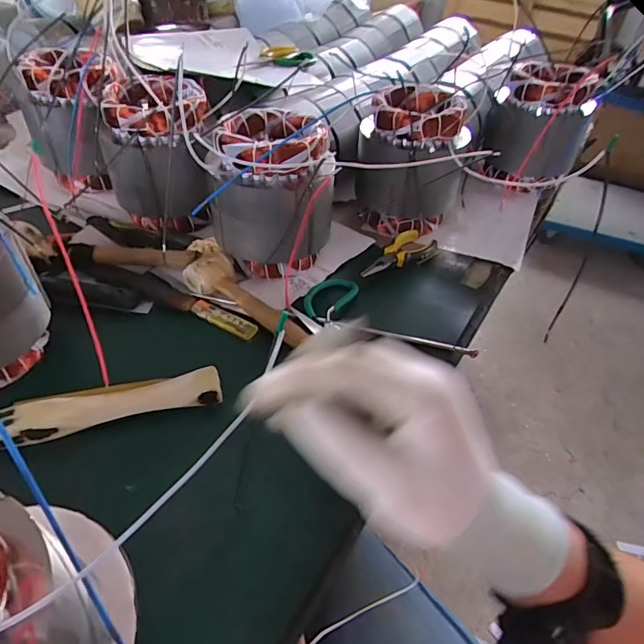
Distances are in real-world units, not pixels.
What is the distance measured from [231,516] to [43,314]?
0.977 ft

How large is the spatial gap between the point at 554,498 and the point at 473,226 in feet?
3.194

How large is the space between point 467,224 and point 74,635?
28.56 inches

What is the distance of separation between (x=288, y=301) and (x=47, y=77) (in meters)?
0.461

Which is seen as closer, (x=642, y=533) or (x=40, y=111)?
(x=40, y=111)

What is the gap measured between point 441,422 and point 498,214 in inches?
26.02

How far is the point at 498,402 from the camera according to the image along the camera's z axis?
5.172 ft

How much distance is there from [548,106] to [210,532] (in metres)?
0.786

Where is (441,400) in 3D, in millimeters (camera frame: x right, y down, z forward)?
(55, 36, 209)

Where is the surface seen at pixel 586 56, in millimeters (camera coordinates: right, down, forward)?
(981, -984, 1686)

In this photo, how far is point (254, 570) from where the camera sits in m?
0.365

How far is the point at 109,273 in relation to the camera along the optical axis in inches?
23.41

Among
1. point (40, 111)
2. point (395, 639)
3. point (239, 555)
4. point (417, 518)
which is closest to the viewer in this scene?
point (417, 518)

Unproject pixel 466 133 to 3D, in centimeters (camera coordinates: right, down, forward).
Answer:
(20.8, -27.1, 65.5)

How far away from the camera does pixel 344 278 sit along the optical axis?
625 millimetres

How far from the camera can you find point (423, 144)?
0.634 m

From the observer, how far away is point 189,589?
14.04 inches

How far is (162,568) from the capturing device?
360mm

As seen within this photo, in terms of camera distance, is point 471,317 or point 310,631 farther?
point 471,317

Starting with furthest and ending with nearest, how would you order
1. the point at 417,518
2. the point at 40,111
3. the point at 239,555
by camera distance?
the point at 40,111 > the point at 239,555 > the point at 417,518

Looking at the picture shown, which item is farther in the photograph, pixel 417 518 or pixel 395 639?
pixel 395 639

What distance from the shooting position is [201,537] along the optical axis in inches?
14.72

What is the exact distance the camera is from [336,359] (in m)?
0.204
